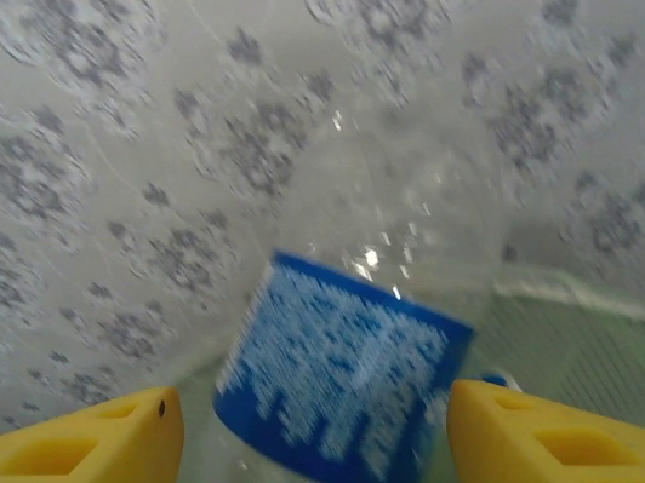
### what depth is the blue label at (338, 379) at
Its depth is about 98 mm.

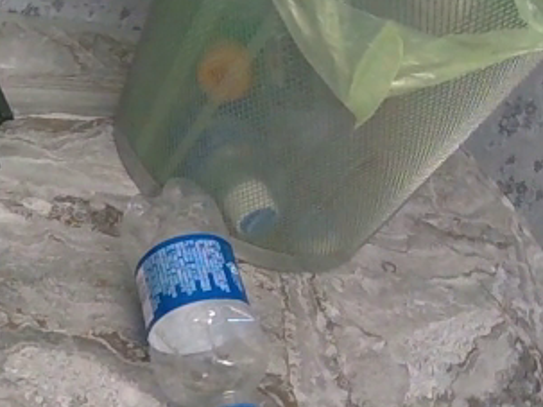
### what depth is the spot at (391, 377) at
Its depth is about 456 mm.

